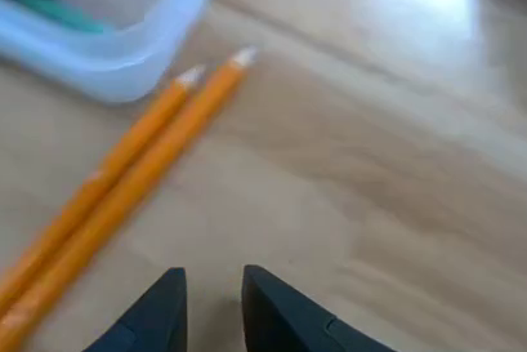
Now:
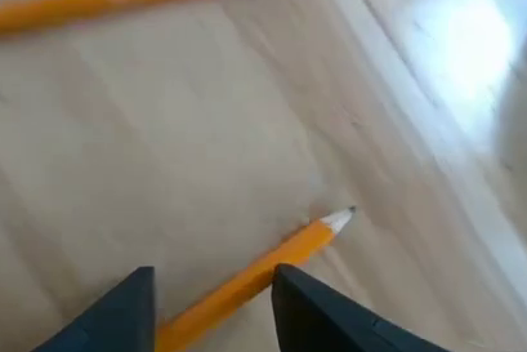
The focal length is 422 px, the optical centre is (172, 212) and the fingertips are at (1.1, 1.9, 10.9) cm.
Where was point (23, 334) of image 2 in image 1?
out of view
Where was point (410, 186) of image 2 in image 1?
[435, 178]
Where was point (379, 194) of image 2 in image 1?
[407, 200]
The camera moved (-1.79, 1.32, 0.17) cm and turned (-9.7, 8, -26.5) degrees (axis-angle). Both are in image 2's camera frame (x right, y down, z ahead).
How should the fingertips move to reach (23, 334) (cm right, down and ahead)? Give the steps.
Match in image 1: out of view, so can't triangulate
Depth: about 10.6 cm
Right of the camera = (x - centre x) * depth / focal length = (23 - 172) * 10.6 / 422 = -3.7 cm
Down from the camera = (y - centre y) * depth / focal length = (334 - 212) * 10.6 / 422 = 3.1 cm
Offset = (right, down, depth) - fingertips = (-3.7, 3.1, 10.6) - (1.1, 1.9, 10.9) = (-4.8, 1.2, -0.3) cm
Between the fingers? maybe
